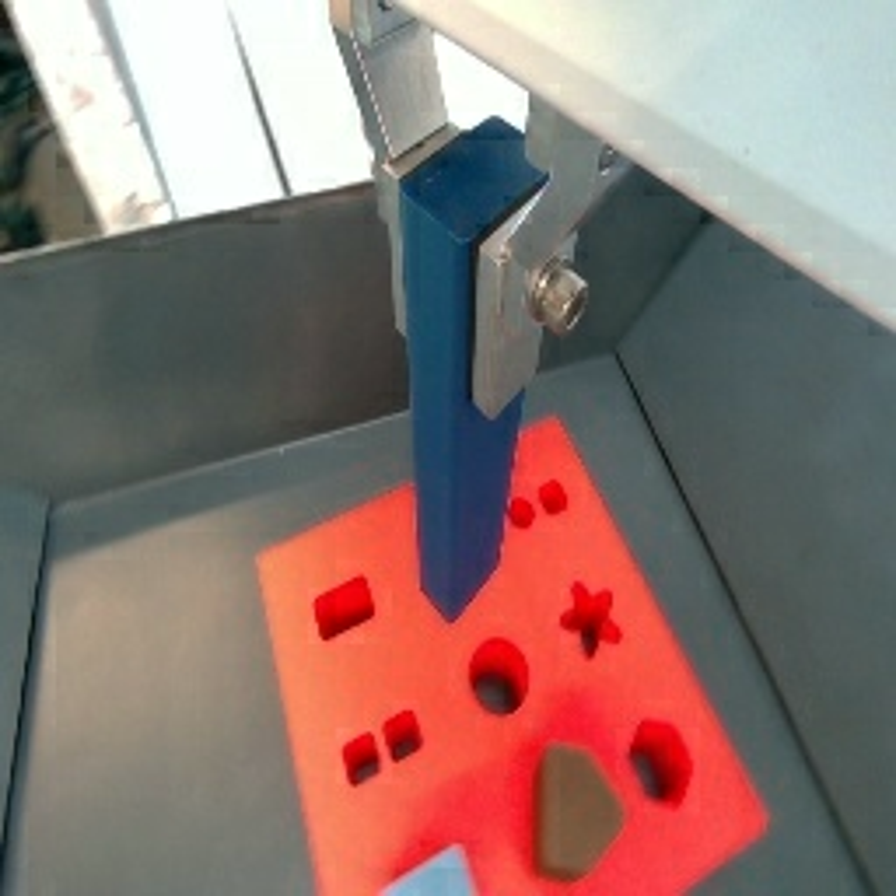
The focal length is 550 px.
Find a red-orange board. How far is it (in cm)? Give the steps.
Pixel: (404, 754)
Edges: (301, 800), (670, 630)
Size in pixels = √((670 − 301)² + (800 − 630)²) = 406 px
Physical size ≈ 23.2 cm
Depth = focal length × physical size ÷ size in pixels = 550 × 23.2 ÷ 406 = 31.4 cm
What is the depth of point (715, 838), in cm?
29.0
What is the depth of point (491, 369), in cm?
13.5
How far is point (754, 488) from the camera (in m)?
0.401
